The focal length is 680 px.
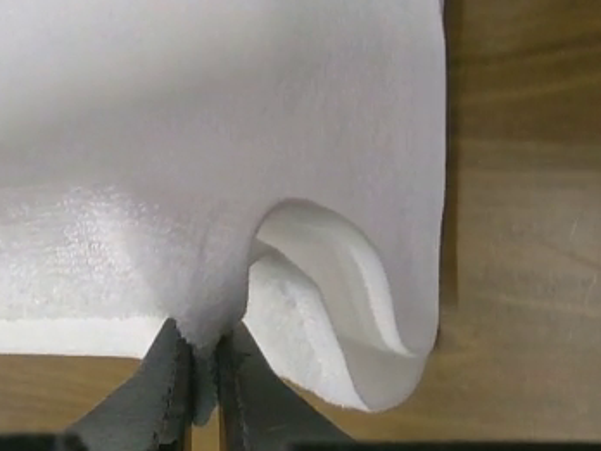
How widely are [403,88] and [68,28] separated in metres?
0.146

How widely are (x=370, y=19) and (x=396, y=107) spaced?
2.9cm

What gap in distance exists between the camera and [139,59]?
0.264 metres

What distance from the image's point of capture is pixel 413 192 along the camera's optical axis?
0.229 meters

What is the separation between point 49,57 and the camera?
0.286 m

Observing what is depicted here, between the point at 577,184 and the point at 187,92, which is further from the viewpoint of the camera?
the point at 187,92

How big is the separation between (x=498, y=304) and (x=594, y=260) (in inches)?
1.35

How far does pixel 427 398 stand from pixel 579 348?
6.1cm

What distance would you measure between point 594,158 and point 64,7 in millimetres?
206

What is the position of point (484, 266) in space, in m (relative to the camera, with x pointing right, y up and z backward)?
(0.060, -0.013, -0.232)

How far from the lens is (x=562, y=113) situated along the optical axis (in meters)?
0.202

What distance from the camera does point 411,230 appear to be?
0.233 metres

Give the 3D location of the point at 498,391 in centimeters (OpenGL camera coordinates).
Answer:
(6.9, -5.8, -24.7)

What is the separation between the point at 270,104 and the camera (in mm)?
240

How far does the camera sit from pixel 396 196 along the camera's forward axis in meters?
0.230

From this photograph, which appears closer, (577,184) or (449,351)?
(577,184)

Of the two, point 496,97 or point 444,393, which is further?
point 444,393

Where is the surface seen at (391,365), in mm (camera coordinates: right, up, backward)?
(32, -50, -248)

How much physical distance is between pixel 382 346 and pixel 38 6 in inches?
7.85

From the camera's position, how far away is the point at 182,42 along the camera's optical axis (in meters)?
0.252

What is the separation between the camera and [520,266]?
226mm
